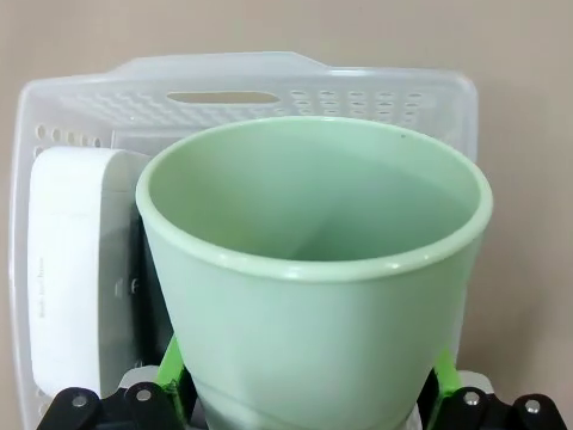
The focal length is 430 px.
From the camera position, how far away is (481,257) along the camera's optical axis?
0.730 ft

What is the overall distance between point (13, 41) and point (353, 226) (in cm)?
31.3

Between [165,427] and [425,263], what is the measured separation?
0.072m

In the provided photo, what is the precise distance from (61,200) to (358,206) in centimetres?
13.6

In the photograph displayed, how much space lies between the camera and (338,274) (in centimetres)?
7.3

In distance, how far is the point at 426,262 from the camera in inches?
3.01

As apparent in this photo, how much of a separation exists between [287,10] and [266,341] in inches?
8.55

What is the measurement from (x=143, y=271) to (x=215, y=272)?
15.0 centimetres

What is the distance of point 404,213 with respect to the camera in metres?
0.140

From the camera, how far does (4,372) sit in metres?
0.287

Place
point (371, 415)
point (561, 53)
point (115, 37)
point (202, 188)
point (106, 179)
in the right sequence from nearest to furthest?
point (371, 415) < point (202, 188) < point (106, 179) < point (561, 53) < point (115, 37)

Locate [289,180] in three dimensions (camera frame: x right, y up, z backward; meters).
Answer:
(0.001, 0.012, -0.152)

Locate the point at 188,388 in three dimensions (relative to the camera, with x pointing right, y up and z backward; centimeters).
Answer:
(-2.9, -5.2, -12.0)

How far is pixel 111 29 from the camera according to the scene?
0.265 metres

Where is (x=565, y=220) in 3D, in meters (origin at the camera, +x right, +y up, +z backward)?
(0.159, -0.004, -0.212)

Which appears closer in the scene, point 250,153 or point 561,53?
point 250,153

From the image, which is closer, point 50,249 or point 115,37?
point 50,249

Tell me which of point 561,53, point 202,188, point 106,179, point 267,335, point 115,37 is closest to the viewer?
point 267,335

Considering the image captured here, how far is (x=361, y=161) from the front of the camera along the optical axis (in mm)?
145

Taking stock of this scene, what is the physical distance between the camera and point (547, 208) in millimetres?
214

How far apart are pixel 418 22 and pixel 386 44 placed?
25mm

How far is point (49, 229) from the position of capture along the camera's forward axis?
18.7 cm
